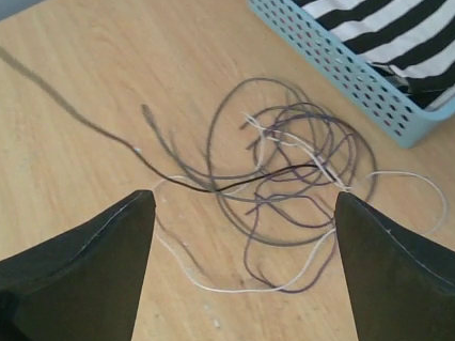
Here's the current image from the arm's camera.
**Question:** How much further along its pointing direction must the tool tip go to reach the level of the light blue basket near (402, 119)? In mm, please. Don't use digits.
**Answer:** One hundred ninety-five millimetres.

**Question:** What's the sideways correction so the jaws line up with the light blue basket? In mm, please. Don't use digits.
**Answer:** Right by one hundred forty-two millimetres.

